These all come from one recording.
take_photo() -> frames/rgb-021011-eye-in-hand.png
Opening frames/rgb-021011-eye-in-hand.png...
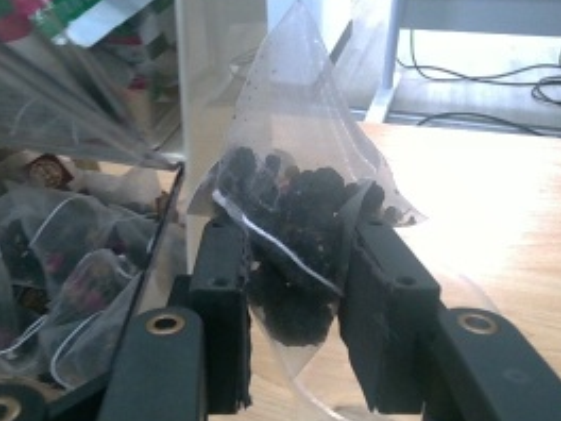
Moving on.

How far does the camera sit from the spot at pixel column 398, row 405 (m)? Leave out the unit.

0.080

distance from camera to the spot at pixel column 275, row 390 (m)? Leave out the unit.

0.226

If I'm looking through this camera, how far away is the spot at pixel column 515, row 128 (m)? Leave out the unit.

1.621

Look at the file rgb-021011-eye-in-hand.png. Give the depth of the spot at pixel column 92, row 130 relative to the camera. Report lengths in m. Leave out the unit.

0.147

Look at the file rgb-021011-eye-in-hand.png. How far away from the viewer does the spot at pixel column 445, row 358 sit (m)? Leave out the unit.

0.069

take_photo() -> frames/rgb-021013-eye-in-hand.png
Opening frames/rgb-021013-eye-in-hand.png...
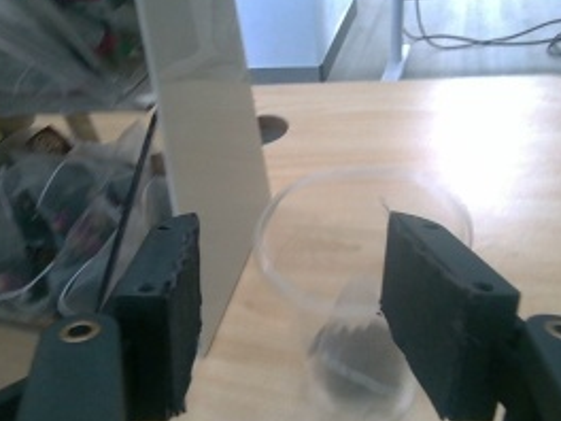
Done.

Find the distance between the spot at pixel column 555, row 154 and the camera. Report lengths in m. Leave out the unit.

0.318

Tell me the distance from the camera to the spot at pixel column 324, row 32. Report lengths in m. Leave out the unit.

1.875

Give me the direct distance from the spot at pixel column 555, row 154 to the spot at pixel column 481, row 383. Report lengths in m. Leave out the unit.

0.295

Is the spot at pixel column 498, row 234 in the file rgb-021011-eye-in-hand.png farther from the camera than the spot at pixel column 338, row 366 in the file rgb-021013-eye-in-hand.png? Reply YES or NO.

YES.

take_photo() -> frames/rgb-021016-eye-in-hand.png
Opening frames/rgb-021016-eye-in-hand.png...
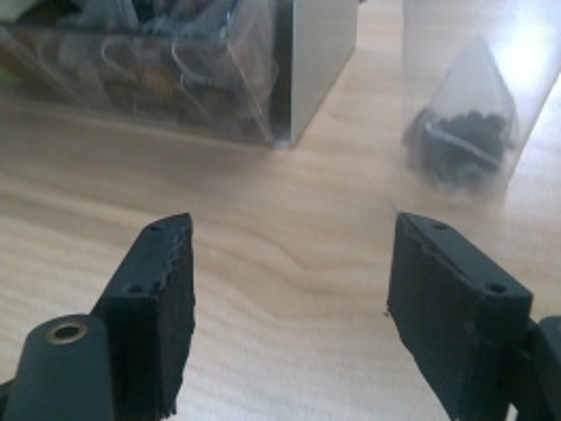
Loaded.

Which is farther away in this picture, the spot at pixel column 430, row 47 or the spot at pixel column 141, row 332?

spot at pixel column 430, row 47

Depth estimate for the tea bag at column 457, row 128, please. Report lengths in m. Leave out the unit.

0.193

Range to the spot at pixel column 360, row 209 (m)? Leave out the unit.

0.207

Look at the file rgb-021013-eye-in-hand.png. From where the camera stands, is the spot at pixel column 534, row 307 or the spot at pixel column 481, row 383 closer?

spot at pixel column 481, row 383

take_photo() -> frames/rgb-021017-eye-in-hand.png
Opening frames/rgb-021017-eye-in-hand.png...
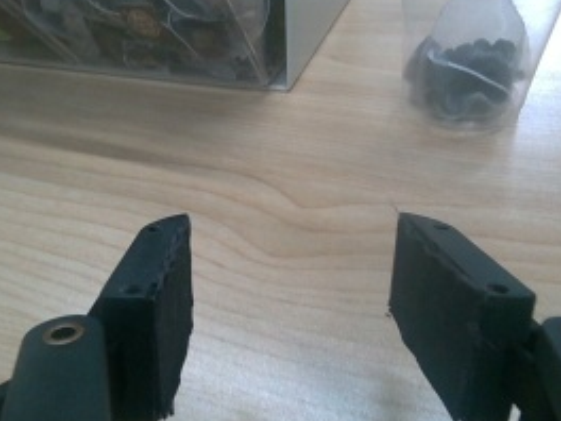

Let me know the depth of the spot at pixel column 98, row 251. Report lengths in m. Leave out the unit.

0.171

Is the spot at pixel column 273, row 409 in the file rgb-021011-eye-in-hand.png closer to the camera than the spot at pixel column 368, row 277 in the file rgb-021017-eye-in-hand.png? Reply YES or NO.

NO.

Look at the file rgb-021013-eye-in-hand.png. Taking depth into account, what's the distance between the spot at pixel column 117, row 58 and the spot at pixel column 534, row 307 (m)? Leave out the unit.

0.220

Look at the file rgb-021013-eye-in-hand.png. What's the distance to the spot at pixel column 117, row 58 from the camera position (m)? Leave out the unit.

0.169

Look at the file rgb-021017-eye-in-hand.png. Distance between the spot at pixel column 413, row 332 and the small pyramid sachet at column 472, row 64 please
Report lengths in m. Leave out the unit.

0.127

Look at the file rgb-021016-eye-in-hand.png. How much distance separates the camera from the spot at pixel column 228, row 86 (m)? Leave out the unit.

0.202

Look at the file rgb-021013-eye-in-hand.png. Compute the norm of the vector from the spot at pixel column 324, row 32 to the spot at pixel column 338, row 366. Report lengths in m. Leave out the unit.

1.861

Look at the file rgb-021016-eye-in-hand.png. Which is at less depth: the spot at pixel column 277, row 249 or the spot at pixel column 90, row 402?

spot at pixel column 90, row 402

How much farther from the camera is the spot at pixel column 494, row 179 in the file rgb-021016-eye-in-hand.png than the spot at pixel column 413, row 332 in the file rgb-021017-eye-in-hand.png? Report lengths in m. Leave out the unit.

0.109

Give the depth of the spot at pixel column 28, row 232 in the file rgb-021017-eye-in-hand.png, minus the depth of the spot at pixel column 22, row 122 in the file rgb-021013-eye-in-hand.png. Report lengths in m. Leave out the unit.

-0.090

